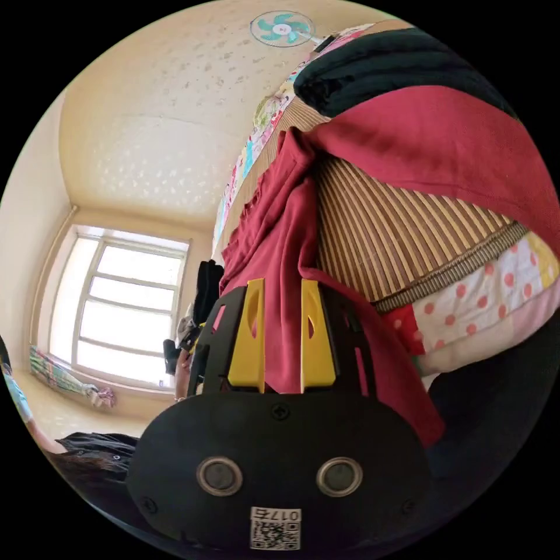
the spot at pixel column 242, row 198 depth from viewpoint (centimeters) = 79.4
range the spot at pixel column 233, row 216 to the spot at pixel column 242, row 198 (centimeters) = 14.5
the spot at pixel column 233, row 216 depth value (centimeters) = 90.6
